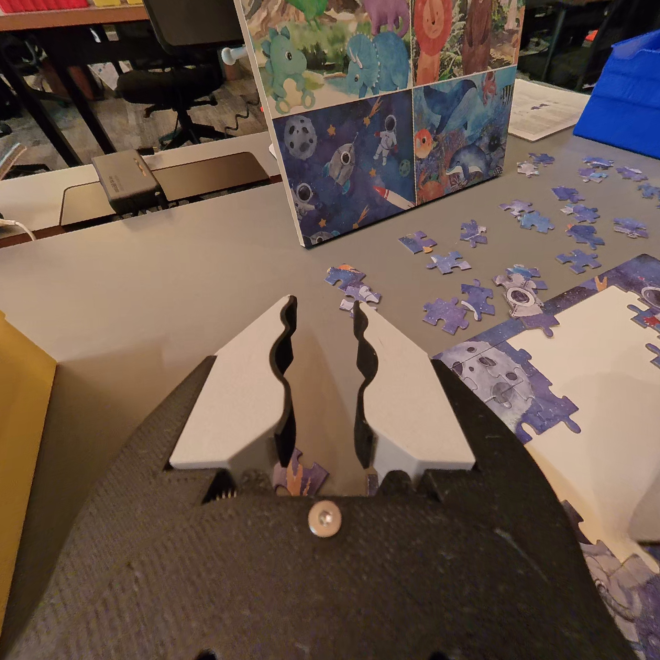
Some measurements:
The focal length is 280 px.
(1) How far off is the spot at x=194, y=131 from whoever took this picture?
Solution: I'd estimate 180.8 centimeters.
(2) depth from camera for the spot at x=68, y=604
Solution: Maybe 4.3 centimeters.
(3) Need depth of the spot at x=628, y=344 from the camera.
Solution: The spot at x=628, y=344 sits about 21.7 centimeters away.
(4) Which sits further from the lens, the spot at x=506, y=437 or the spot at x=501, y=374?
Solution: The spot at x=501, y=374 lies farther out.
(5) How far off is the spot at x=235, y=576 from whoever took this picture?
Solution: Looks like 4.3 centimeters.
